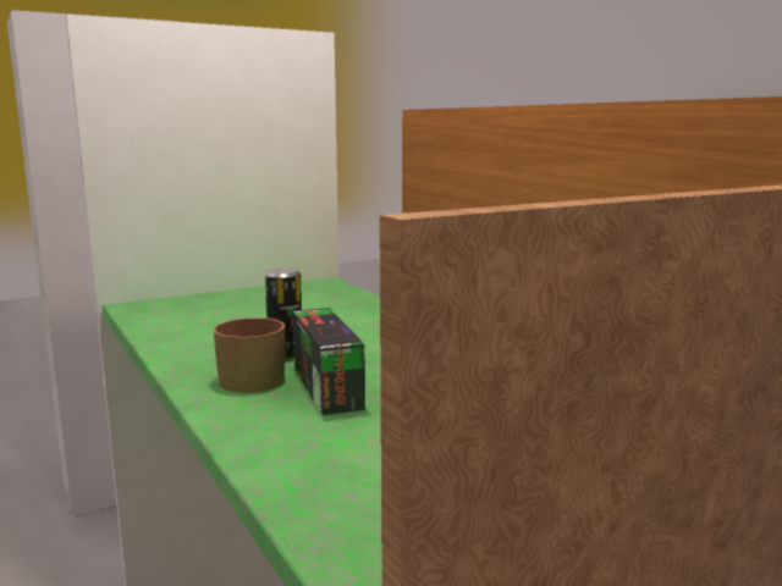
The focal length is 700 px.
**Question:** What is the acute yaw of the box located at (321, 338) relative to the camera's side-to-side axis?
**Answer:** about 72°

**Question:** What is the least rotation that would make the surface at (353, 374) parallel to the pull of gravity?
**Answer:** about 0°

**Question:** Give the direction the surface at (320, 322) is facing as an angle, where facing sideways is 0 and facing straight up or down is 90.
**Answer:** about 90°

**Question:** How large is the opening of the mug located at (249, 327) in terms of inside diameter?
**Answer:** about 8.9 centimetres

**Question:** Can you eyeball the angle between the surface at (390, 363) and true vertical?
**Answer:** about 0°

